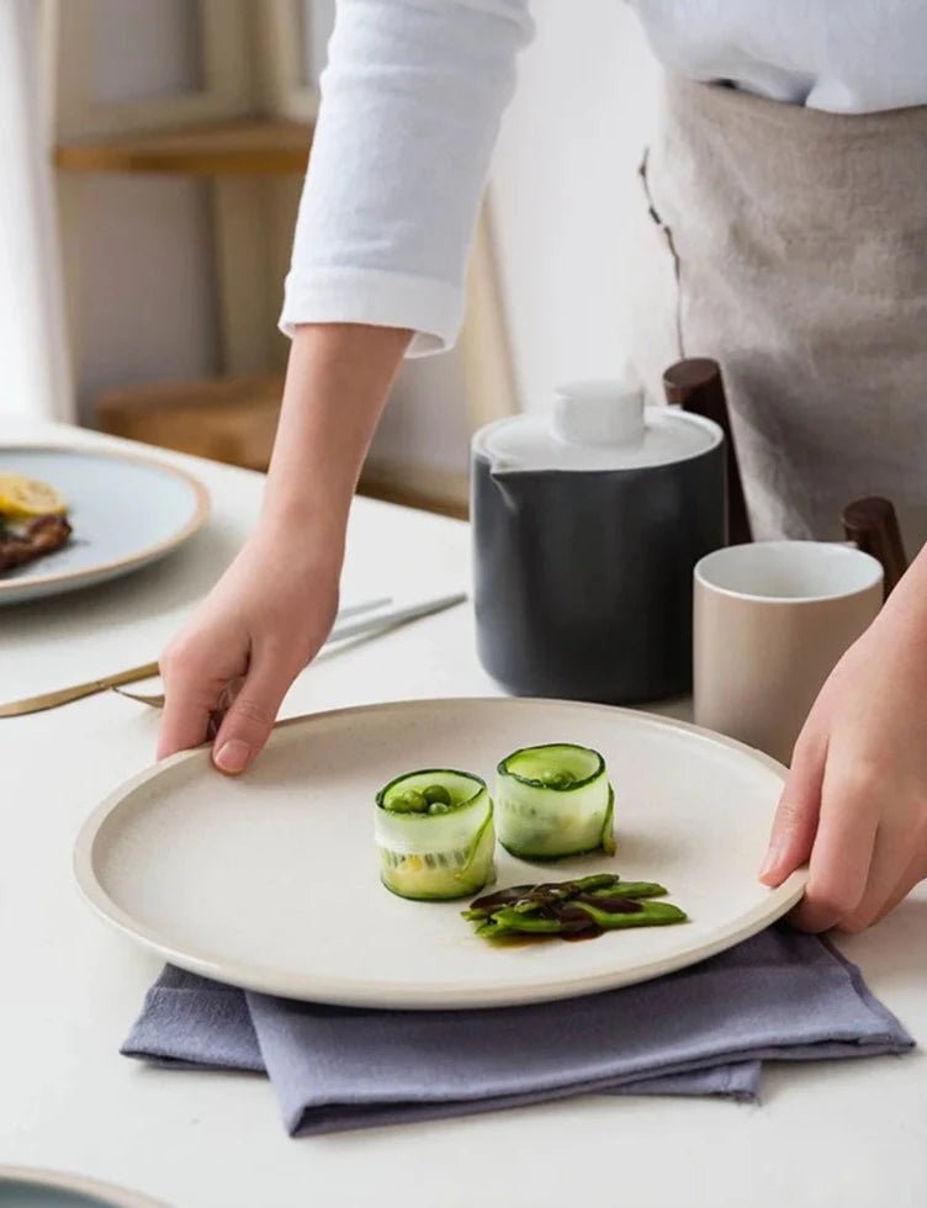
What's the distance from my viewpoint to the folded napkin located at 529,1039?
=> 95.6cm
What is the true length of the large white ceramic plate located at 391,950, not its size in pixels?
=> 26.3cm
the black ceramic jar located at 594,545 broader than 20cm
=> no
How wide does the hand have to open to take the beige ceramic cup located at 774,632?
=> 8.9cm
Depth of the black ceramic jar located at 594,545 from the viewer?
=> 122.0cm
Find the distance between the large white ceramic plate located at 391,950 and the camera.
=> 100.0cm
